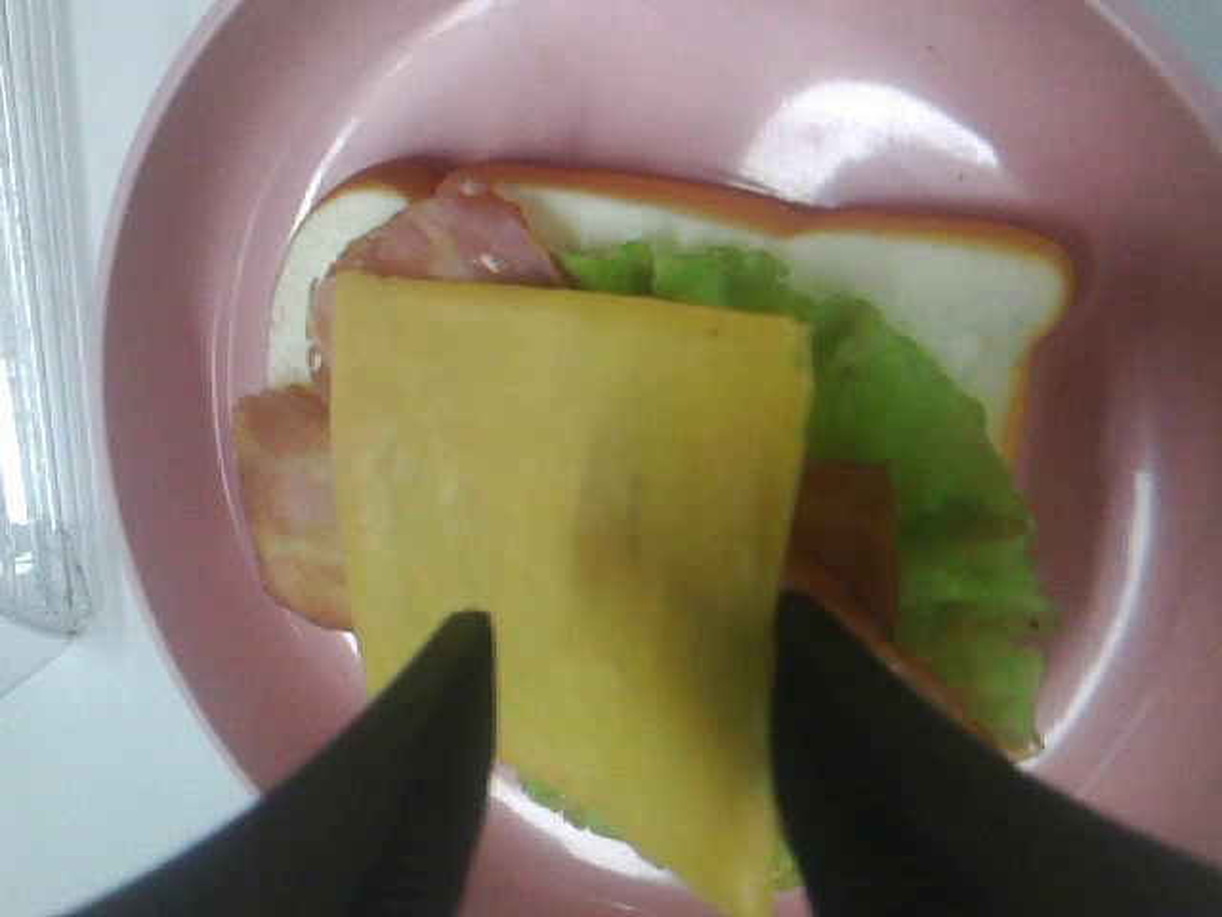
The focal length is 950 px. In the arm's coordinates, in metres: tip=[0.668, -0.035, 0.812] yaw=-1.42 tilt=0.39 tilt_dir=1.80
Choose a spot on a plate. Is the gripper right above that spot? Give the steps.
Plate: pixel (1037, 115)
Spot straight below the gripper: (636, 632)
Offset right in the picture ≈ 0.039 m
Offset up in the picture ≈ 0.064 m
Picture right, in the arm's axes = (cos(yaw), sin(yaw)) = (cos(-1.42), sin(-1.42)) = (0.150, -0.989)
Picture up, in the arm's axes = (-sin(yaw), cos(yaw)) = (0.989, 0.150)
Move = offset right × picture right + offset up × picture up = 0.039 × (0.150, -0.989) + 0.064 × (0.989, 0.150) = (0.069, -0.029) m
Target = tip + move = (0.668, -0.035) + (0.069, -0.029) = (0.737, -0.064) m
Distance to move = √(0.069² + (-0.029)²) = 0.075 m
Lined up (within 0.02 m)? 0.075 ≥ 0.02, so no
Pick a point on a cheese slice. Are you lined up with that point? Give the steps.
Cheese slice: pixel (566, 463)
Spot straight below the gripper: (636, 632)
Offset right in the picture ≈ -0.016 m
Offset up in the picture ≈ 0.018 m
Picture right, in the arm's axes = (cos(yaw), sin(yaw)) = (cos(-1.42), sin(-1.42)) = (0.150, -0.989)
Picture up, in the arm's axes = (-sin(yaw), cos(yaw)) = (0.989, 0.150)
Move = offset right × picture right + offset up × picture up = -0.016 × (0.150, -0.989) + 0.018 × (0.989, 0.150) = (0.015, 0.019) m
Target = tip + move = (0.668, -0.035) + (0.015, 0.019) = (0.683, -0.016) m
Distance to move = √(0.015² + 0.019²) = 0.024 m
Lined up (within 0.02 m)? 0.024 ≥ 0.02, so no
